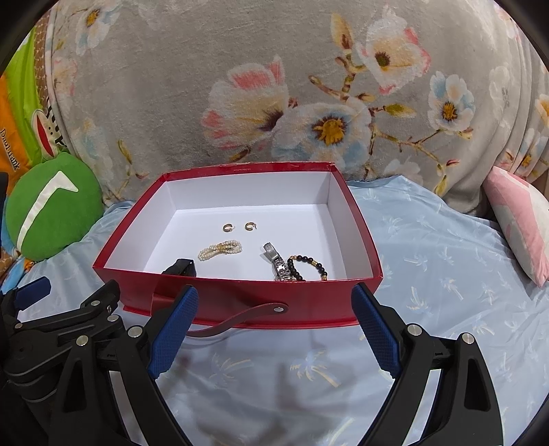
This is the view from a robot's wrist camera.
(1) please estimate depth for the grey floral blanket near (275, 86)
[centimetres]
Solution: It's 32.5cm away.
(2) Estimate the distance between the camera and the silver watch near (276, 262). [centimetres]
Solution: Approximately 29.3cm.
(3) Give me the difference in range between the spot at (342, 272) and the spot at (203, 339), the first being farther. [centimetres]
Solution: by 7.2cm
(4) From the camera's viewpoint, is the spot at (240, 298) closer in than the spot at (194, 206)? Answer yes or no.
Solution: Yes.
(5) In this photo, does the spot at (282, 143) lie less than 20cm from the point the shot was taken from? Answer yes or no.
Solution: No.
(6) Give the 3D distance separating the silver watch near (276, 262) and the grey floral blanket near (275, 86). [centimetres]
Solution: Around 31.1cm, point to point.
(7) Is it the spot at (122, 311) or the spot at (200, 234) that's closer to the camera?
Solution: Pretty sure it's the spot at (122, 311).
